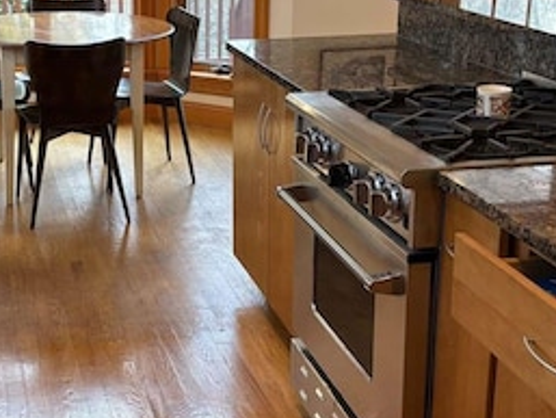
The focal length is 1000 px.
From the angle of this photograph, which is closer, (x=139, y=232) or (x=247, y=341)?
(x=247, y=341)

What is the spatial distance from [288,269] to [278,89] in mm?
540

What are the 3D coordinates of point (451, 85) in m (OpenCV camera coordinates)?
(0.46, -0.33, 2.76)

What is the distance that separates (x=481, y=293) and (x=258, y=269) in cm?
169

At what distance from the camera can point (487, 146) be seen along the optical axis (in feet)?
6.91

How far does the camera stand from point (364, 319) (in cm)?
232

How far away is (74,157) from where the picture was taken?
17.3ft

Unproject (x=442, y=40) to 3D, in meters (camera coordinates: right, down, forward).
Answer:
(0.53, -0.55, 3.30)

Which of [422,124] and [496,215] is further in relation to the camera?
[422,124]

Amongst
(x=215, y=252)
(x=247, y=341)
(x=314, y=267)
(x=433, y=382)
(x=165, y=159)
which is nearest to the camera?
(x=433, y=382)

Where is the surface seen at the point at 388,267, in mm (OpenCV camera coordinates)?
(224, 118, 2124)

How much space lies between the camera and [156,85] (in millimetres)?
4889

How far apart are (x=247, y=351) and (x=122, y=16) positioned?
2331mm

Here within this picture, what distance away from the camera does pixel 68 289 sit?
3.60 m

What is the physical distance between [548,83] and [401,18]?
3.20 ft

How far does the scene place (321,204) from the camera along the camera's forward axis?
8.22ft

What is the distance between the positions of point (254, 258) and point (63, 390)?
0.82m

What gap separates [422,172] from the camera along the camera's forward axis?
198cm

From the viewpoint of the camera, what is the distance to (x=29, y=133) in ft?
14.9

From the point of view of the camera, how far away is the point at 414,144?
2141mm

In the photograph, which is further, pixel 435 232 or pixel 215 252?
pixel 215 252

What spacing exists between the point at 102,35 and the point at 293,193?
6.81 feet

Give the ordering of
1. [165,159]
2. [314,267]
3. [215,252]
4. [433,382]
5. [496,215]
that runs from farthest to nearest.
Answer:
[165,159]
[215,252]
[314,267]
[433,382]
[496,215]
